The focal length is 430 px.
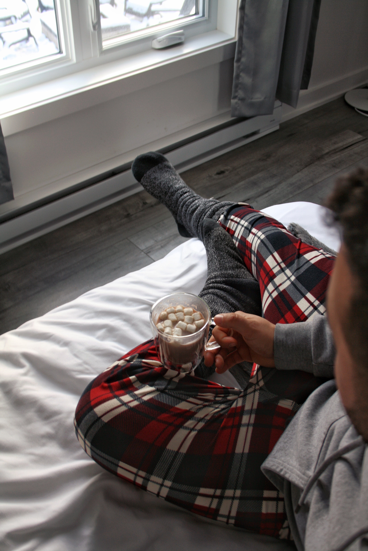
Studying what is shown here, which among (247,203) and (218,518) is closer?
(218,518)

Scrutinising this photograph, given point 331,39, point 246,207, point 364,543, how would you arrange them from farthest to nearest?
point 331,39, point 246,207, point 364,543

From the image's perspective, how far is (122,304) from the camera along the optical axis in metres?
1.02

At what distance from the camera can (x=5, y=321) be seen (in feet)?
4.54

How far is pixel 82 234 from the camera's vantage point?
1.69 metres

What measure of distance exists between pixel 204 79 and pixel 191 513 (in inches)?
68.7

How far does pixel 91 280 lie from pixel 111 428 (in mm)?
888

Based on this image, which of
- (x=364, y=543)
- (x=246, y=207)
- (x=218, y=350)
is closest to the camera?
(x=364, y=543)

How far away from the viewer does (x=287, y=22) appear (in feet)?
6.08

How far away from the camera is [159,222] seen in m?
1.74

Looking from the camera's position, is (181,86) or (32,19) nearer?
(32,19)

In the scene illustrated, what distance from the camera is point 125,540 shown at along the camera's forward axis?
0.62 metres

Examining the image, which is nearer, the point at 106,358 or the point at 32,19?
the point at 106,358

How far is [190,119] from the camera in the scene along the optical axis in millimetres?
1972

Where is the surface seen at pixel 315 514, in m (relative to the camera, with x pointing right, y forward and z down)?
(0.16, 0.54, 0.30)

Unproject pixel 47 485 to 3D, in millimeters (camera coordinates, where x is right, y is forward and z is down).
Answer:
(-214, 681, 331)

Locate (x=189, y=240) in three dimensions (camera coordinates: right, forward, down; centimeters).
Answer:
(2, 126, -10)

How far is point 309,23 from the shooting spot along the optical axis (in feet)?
6.01

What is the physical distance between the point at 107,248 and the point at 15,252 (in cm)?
33

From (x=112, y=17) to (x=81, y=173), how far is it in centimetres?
61

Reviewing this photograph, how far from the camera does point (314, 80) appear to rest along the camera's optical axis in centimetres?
233

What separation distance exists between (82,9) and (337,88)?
155 centimetres

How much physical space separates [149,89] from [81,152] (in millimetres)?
378
